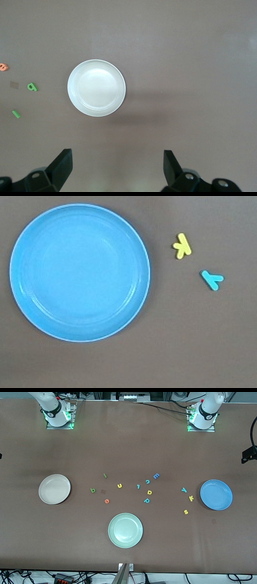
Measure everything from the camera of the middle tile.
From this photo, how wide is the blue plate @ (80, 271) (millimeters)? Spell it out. One hundred ninety-nine millimetres.
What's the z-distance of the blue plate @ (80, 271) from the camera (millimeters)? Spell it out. Five hundred fifty-four millimetres.
